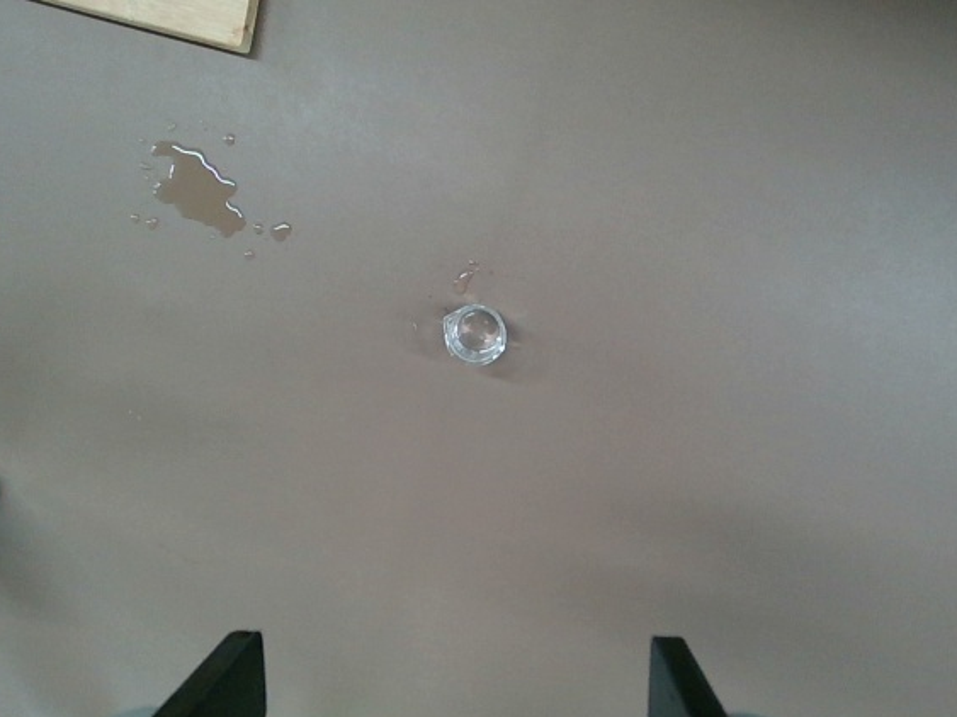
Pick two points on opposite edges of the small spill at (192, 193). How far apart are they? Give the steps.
Real span ≈ 5.1 cm
Edge pixels: (180, 212), (213, 165)
Span in the image = √((213 - 180)² + (212 - 165)²) = 57 px
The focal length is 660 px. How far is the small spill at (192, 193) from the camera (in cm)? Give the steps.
Depth = focal length × real span / span in the image = 660 × 5.1 / 57 = 59.1 cm
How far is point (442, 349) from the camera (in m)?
0.584
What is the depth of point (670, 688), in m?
0.130
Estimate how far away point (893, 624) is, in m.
0.615
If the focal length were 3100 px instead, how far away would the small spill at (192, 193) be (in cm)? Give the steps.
Depth = focal length × real span / span in the image = 3100 × 5.1 / 57 = 277.4 cm
